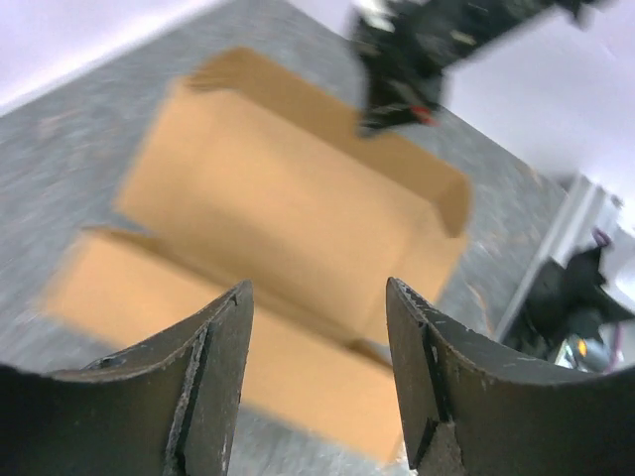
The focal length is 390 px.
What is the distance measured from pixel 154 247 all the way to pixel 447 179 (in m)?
0.316

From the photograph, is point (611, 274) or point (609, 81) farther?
point (609, 81)

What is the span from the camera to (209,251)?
0.420 m

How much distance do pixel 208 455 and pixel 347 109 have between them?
13.42 inches

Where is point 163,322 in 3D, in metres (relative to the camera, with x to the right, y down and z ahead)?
(-0.116, 0.061, 0.280)

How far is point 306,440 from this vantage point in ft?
1.370

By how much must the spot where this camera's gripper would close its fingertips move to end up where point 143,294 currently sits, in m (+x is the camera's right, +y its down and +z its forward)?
(-0.127, 0.020, 0.129)

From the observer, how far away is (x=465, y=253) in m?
0.564

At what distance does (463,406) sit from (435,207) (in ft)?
1.307

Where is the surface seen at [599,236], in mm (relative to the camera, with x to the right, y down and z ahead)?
(445, -4, 621)

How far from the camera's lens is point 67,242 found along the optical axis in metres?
0.466

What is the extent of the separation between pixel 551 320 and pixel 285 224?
0.355 metres

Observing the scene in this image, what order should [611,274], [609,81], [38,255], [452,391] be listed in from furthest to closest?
[609,81] → [38,255] → [611,274] → [452,391]

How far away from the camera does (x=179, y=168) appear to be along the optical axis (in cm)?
40.1

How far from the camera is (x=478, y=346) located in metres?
0.085

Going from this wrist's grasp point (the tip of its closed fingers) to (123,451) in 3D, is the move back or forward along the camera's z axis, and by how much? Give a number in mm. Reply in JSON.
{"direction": "back", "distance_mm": 90}

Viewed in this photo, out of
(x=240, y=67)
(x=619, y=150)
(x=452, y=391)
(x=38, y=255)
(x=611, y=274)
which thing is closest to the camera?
(x=452, y=391)

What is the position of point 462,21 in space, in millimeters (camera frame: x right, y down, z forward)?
(95, -148, 262)

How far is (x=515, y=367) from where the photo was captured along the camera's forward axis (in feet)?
0.223

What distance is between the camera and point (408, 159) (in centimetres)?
40.8

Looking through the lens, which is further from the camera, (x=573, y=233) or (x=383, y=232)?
(x=573, y=233)

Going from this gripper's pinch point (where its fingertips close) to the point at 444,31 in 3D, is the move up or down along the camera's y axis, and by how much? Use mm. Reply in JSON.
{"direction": "up", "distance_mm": 165}

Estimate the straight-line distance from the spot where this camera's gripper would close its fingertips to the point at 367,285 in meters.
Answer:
0.307

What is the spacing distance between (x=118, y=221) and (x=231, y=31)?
1.346ft

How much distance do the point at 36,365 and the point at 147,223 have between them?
7.45 inches

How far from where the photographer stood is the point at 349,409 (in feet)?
0.876

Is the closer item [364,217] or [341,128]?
[341,128]
